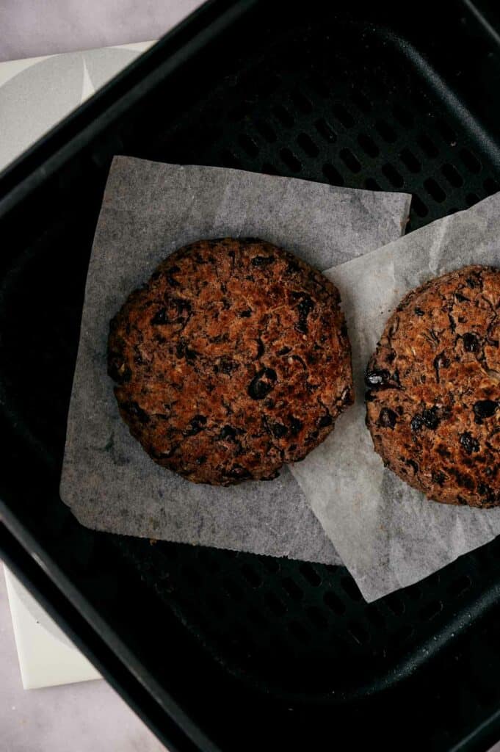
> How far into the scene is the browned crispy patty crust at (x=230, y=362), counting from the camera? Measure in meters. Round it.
about 0.41 m
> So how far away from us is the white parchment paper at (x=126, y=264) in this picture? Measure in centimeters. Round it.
about 44 cm
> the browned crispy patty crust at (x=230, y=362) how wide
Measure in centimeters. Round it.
about 10 cm
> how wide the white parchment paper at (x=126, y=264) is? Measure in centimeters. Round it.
about 13 cm
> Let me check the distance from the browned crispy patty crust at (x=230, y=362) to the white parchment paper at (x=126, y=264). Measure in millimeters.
about 62 mm
